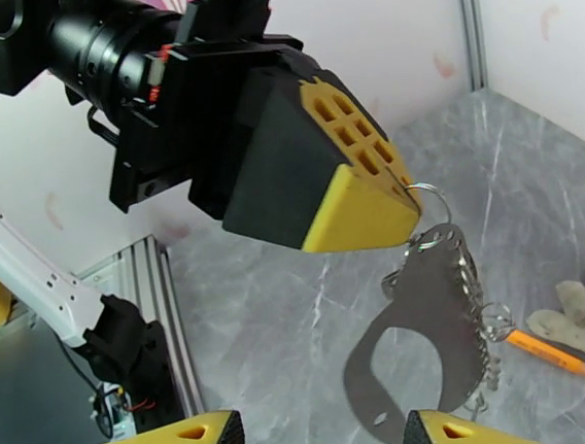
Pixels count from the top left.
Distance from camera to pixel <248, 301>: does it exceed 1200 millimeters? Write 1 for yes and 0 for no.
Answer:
0
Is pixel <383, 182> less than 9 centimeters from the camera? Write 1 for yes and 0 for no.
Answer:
0
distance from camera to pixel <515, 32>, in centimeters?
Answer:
67.1 centimeters
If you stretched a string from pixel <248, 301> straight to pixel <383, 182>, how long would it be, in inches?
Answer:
18.7 inches
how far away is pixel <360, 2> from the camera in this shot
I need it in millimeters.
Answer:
690 millimeters
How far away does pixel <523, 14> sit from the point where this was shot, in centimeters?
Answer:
62.8 centimeters
